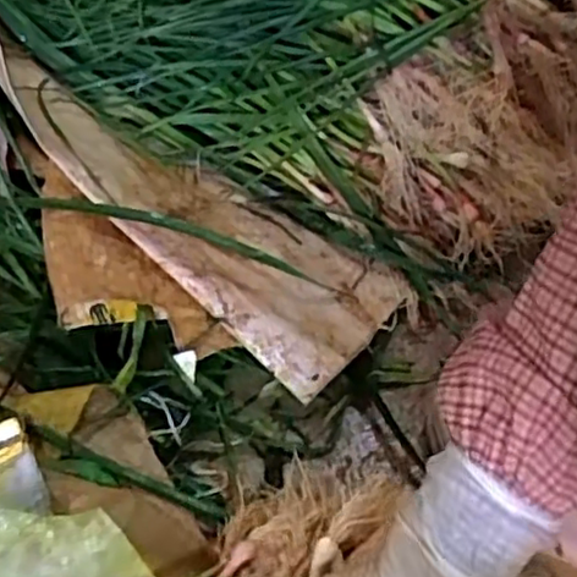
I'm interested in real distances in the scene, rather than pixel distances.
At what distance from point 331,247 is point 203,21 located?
0.235m

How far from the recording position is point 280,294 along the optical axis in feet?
2.048

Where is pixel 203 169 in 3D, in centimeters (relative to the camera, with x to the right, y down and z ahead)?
(-7.6, -10.8, 69.7)

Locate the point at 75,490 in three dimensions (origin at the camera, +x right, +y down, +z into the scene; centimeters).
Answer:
(-13.3, 12.6, 50.7)

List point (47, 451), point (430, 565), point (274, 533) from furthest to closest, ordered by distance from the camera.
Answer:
point (47, 451)
point (274, 533)
point (430, 565)

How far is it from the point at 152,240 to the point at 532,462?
1.166 ft

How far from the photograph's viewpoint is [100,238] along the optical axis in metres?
0.595

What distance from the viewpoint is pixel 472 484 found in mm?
350

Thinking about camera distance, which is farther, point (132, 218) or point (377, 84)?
point (377, 84)

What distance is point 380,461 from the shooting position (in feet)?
1.964

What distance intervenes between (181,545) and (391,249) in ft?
0.978

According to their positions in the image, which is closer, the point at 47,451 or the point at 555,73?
the point at 47,451

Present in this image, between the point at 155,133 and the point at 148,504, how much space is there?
32.2cm

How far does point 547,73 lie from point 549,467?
48.2 cm

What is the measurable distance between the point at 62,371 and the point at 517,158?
1.398 ft

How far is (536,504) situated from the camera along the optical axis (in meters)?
0.343

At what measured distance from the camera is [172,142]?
69.5 cm

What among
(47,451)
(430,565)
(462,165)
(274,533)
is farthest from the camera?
(462,165)

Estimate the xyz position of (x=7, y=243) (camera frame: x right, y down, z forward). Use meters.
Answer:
(-0.226, -0.038, 0.640)

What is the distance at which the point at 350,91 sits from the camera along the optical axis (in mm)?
674

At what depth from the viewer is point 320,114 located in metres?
0.690

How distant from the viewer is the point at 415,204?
2.280ft

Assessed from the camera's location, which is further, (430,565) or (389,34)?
(389,34)
